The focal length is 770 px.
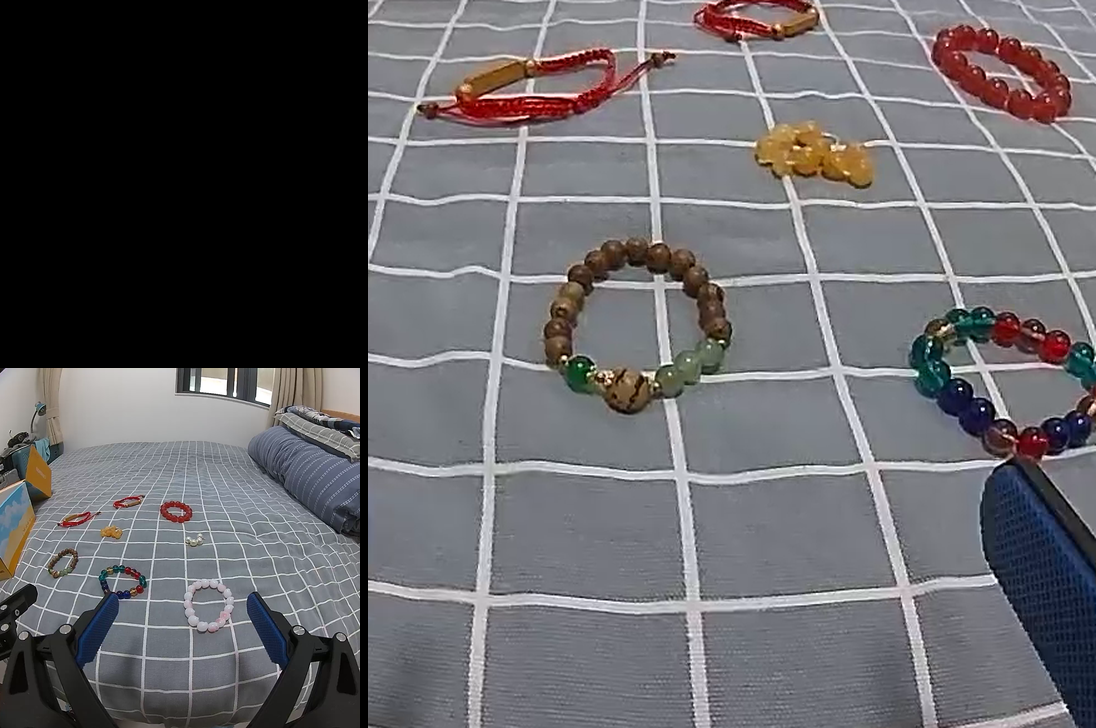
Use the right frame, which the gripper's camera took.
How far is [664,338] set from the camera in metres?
0.229

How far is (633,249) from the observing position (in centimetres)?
24.7

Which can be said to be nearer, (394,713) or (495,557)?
(394,713)

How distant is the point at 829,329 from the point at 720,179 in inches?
3.06

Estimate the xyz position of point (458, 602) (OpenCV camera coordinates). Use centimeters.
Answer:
(-6.2, 5.7, 16.5)

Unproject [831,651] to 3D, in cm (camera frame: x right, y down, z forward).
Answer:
(2.3, 6.5, 16.6)

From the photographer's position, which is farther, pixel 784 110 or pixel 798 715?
pixel 784 110

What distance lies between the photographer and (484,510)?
0.183 meters

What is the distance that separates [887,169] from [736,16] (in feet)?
0.497

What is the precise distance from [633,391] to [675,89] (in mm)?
164

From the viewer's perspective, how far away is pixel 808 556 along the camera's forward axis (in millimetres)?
182

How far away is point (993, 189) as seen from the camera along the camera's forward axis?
29.0 centimetres

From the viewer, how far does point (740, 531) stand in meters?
0.185

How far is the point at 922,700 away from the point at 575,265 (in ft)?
0.530

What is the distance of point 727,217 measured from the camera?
0.864ft

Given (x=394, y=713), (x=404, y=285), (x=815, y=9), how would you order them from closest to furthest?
(x=394, y=713) < (x=404, y=285) < (x=815, y=9)

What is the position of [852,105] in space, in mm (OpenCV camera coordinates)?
(54, -111, 319)

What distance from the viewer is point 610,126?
0.291m

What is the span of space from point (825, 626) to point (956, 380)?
87 millimetres

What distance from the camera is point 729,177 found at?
10.91 inches

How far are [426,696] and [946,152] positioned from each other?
272 mm

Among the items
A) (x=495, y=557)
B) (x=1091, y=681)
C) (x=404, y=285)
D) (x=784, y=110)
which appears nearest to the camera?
(x=1091, y=681)
